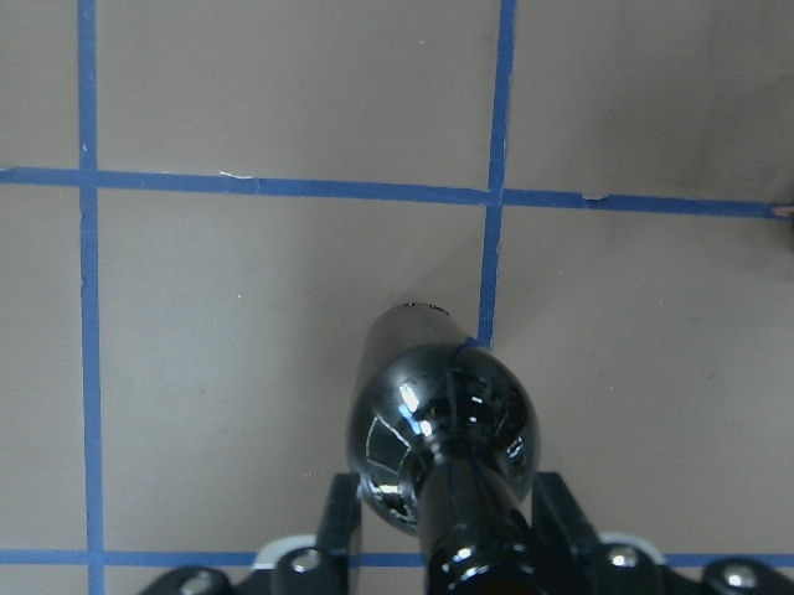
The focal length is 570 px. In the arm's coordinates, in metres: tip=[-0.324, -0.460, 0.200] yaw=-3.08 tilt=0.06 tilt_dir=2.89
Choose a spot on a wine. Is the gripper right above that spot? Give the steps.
Wine: pixel (443, 422)
Going straight down, the gripper lands at: (402, 351)
Gap right in the picture ~ 0.004 m
Gap up in the picture ~ 0.014 m, after correcting for the viewing angle (in raw pixels, the point is below the landing spot)
Picture right, in the arm's axes = (cos(yaw), sin(yaw)) = (cos(-3.08), sin(-3.08)) = (-0.998, -0.062)
Picture up, in the arm's axes = (-sin(yaw), cos(yaw)) = (0.062, -0.998)
Move = gap right * picture right + gap up * picture up = 0.004 * (-0.998, -0.062) + 0.014 * (0.062, -0.998) = (-0.003, -0.014) m
Goal = tip + move = (-0.324, -0.460) + (-0.003, -0.014) = (-0.327, -0.474) m
Distance to move = sqrt((-0.003)**2 + (-0.014)**2) = 0.014 m
Lined up (within 0.02 m)? 0.014 < 0.02, so yes
